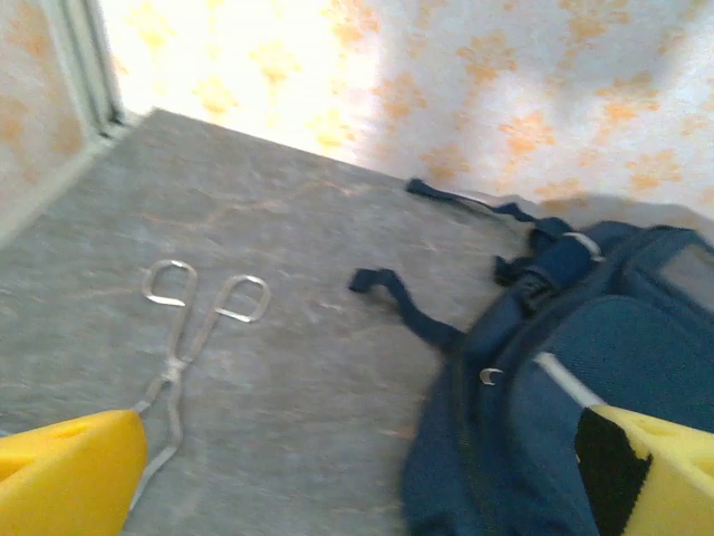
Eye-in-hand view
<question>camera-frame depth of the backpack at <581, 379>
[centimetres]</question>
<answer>Estimated at 28.8 cm.</answer>
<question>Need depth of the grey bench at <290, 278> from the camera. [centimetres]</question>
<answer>It's 41.4 cm away.</answer>
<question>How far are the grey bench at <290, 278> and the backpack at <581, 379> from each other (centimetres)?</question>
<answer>It comes to 25.3 cm.</answer>
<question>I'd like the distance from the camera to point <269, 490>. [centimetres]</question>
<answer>I'd say 29.4 cm.</answer>
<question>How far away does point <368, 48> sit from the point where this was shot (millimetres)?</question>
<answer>Depth: 448 mm.</answer>
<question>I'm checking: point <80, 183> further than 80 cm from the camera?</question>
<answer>No.</answer>
